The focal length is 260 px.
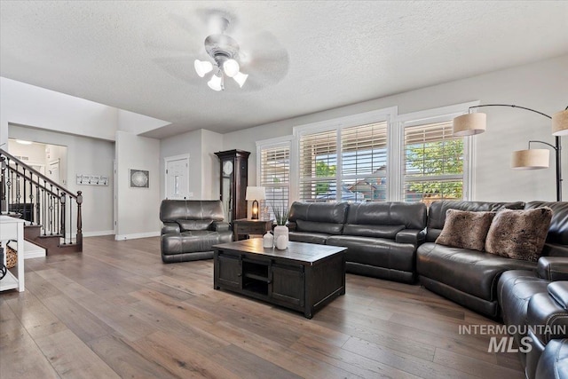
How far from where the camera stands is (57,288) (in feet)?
9.43

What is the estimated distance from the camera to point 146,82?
3.75m

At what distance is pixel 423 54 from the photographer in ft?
9.75

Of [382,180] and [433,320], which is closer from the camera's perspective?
[433,320]

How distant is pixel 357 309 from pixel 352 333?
0.44 meters

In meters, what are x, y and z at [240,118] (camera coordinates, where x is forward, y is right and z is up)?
(5.40, -0.88, 1.45)

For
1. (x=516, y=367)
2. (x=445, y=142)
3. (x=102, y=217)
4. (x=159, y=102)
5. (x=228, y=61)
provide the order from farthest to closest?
(x=102, y=217), (x=159, y=102), (x=445, y=142), (x=228, y=61), (x=516, y=367)

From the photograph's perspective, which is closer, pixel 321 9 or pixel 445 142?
pixel 321 9

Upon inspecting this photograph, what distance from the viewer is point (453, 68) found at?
3314 mm

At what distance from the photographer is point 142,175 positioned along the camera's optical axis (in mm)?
6953

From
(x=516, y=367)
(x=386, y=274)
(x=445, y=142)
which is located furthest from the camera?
(x=445, y=142)

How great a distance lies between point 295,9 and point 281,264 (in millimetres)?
2221

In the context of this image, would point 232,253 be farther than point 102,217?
No

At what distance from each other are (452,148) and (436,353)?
2.95m

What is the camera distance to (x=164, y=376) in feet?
4.78

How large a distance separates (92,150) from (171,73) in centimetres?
494

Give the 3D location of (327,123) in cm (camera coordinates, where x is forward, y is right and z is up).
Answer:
(487, 81, 121)

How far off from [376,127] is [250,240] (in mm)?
2789

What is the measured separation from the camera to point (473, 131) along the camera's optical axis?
296 cm

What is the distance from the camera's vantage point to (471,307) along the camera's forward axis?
2.28 meters

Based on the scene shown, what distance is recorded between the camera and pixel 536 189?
3150 mm

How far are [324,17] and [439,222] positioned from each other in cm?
272

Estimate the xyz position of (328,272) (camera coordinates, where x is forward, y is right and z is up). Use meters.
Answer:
(2.48, 0.42, -0.78)
